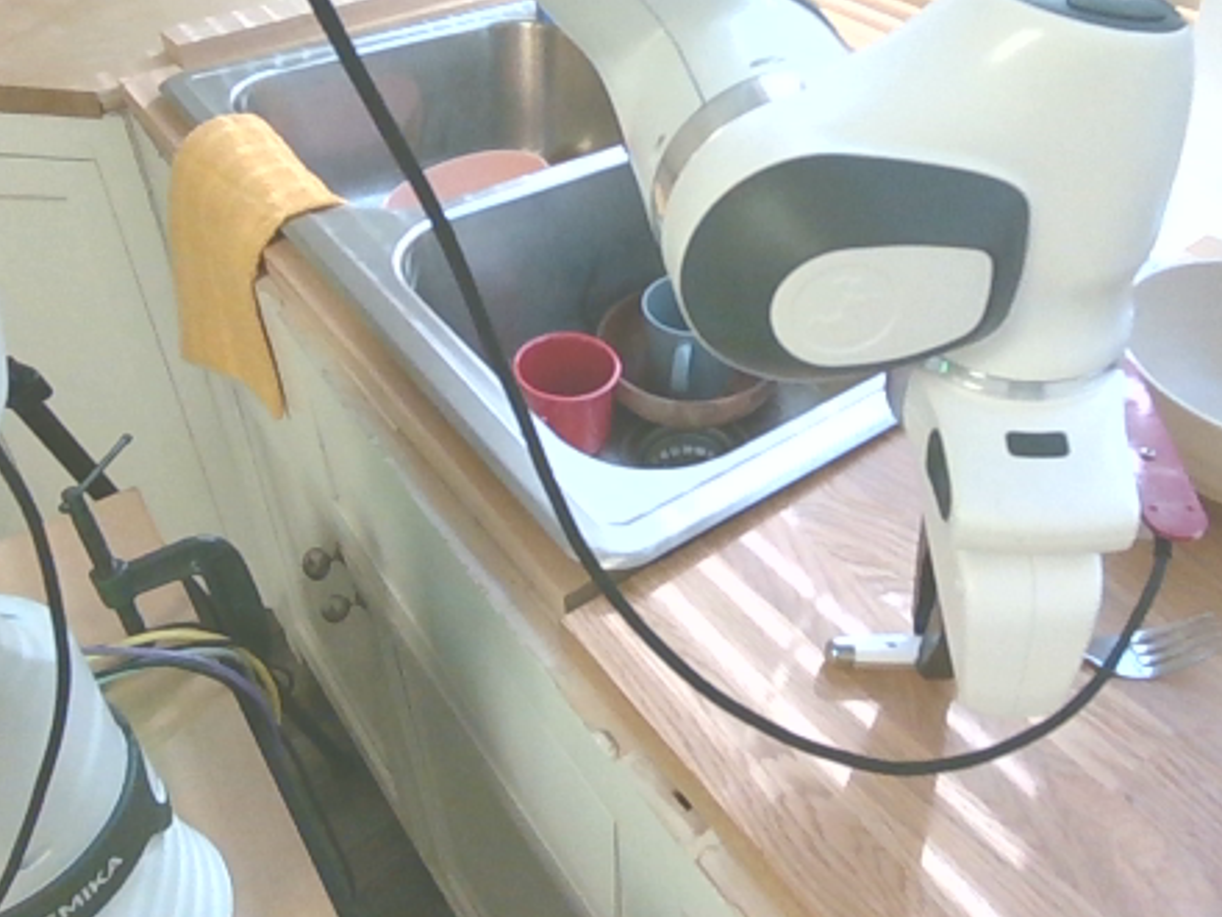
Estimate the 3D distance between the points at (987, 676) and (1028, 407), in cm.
9.9
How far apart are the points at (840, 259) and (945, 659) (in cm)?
25.9
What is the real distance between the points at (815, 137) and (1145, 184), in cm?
10.8
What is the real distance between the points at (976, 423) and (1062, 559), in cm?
5.5
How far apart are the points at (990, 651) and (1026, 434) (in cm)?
7.8
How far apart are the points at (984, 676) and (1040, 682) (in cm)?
2.0
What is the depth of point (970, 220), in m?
0.33
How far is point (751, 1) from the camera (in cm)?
40.5
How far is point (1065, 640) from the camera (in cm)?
38.4
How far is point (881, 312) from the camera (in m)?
0.34
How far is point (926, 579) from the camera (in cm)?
53.3
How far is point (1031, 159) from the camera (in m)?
0.33
